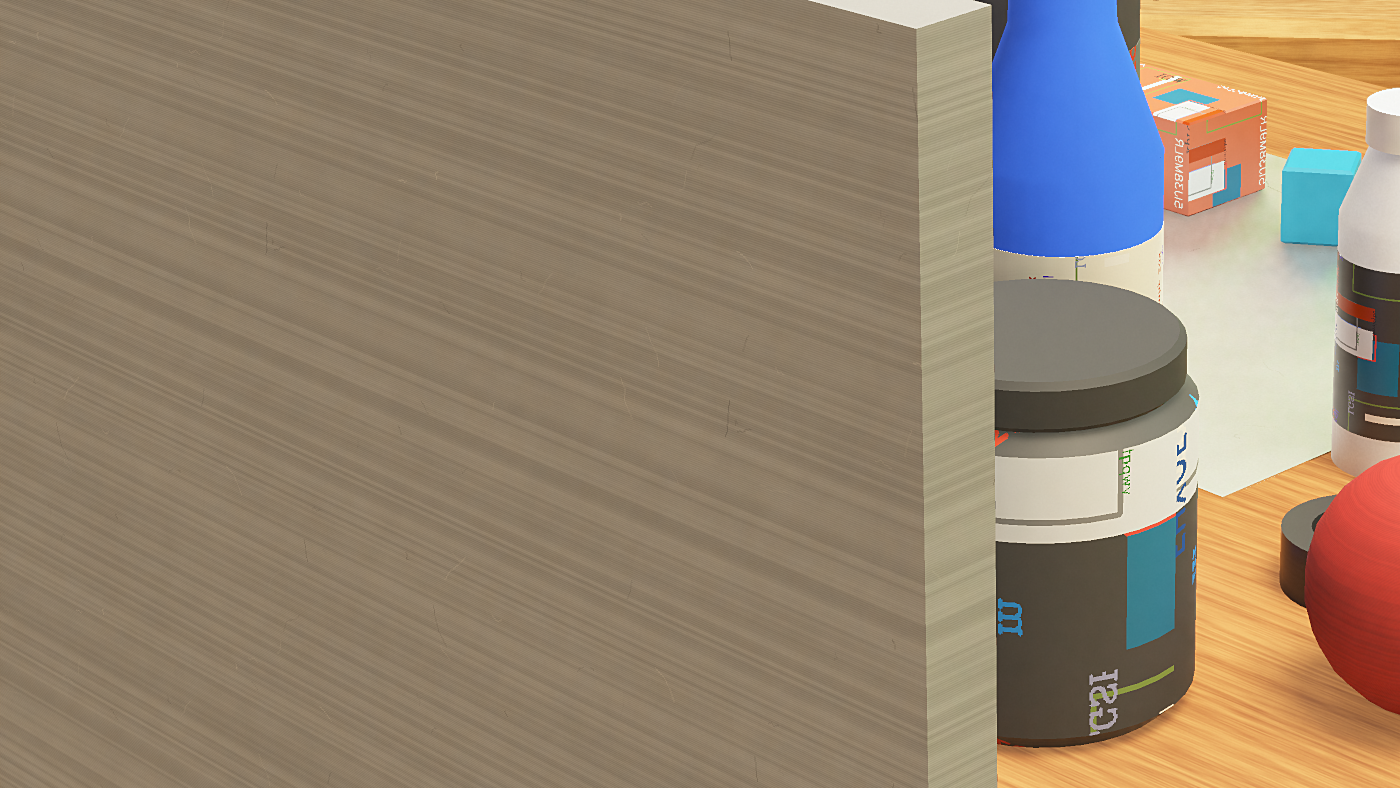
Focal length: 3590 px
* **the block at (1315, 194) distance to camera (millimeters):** 1360
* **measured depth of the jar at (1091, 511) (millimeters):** 976
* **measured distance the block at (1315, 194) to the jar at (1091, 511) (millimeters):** 419
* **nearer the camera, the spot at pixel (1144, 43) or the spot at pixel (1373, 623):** spot at pixel (1373, 623)
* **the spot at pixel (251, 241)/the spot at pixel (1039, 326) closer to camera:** spot at pixel (251, 241)
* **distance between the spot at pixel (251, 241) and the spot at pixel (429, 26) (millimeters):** 101
